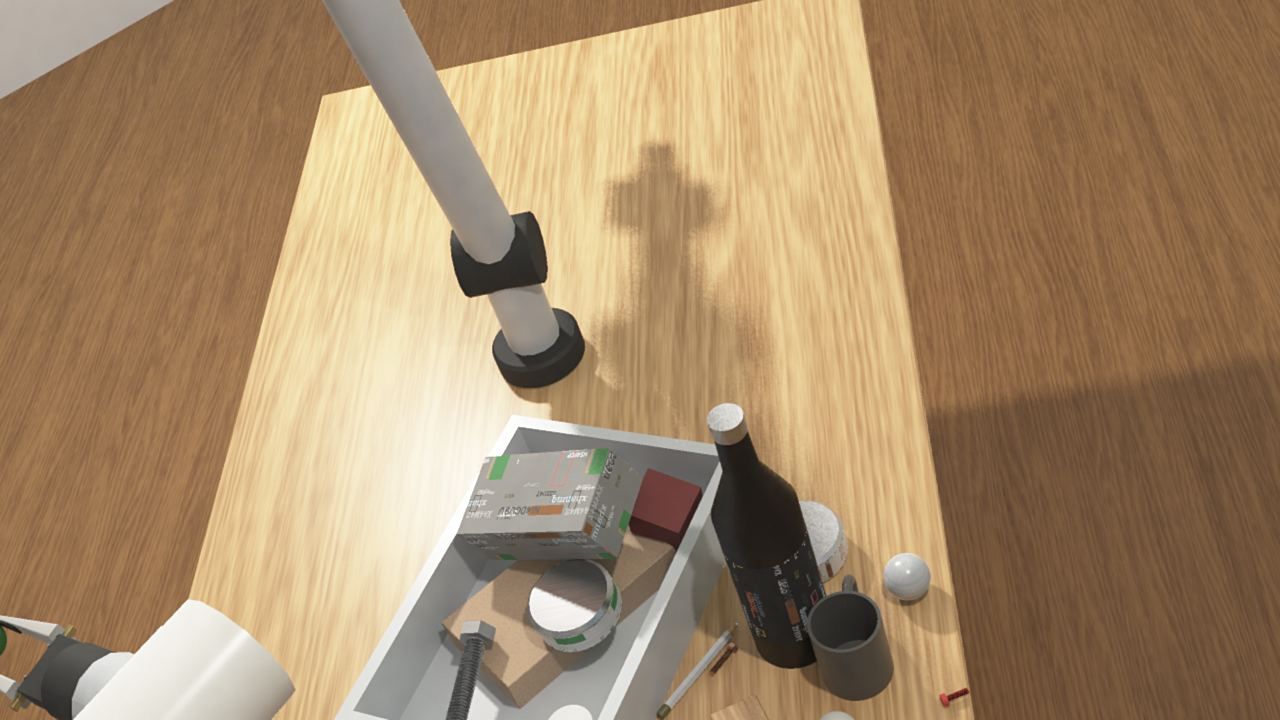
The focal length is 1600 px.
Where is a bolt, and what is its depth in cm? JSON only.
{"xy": [953, 696], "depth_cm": 138.7}
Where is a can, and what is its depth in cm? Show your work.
Pixel: (574, 605)
Edge pixels: (536, 630), (612, 580)
Span in pixels = sqrt((612 - 536)^2 + (630 - 580)^2) = 91 px
Physical span ≈ 8.3 cm
Distance from the camera = focal length * physical span / span in pixels = 1600 * 8.3 / 91 = 145.9 cm
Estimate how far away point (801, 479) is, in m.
1.615
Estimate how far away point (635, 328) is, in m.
1.840
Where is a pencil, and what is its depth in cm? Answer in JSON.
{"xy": [695, 673], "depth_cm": 147.2}
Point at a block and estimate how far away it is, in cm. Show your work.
Pixel: (664, 507)
Edge pixels: (653, 538), (676, 478)
Span in pixels = sqrt((676 - 653)^2 + (538 - 478)^2) = 64 px
Physical span ≈ 6.1 cm
Distance from the camera = focal length * physical span / span in pixels = 1600 * 6.1 / 64 = 152.5 cm
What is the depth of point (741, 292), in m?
1.837
